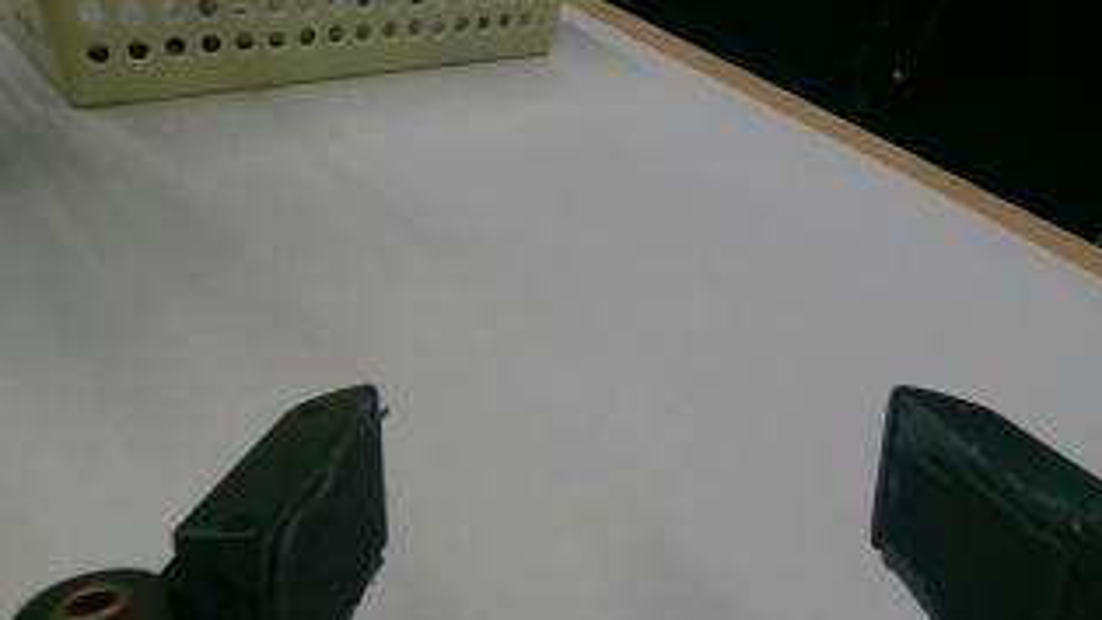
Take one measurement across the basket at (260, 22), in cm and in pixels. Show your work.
True size ≈ 27.0 cm
Edge pixels: (15, 35), (554, 35)
Apparent size = 554 − 15 = 539 px
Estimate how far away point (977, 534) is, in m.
0.080
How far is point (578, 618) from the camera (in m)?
0.178
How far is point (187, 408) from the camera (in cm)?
20.3
